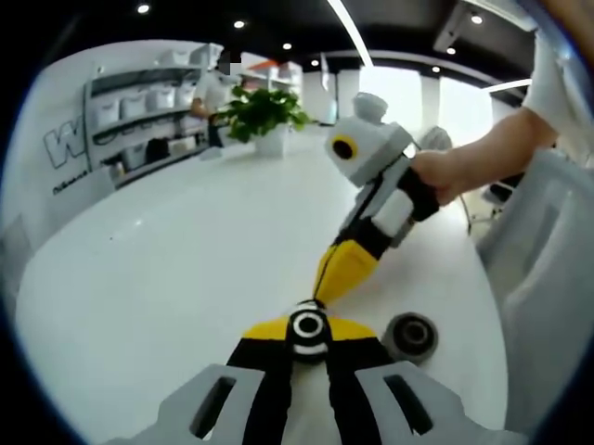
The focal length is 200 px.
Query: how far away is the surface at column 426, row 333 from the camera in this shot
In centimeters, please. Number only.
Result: 10.0
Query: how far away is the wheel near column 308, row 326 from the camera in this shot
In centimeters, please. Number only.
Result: 11.3
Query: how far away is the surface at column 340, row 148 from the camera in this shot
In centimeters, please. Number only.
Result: 17.9
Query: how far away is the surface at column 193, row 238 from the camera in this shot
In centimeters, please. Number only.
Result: 24.8
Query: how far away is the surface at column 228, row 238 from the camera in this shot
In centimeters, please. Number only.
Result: 24.7
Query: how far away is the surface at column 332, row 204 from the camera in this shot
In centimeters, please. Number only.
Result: 32.5
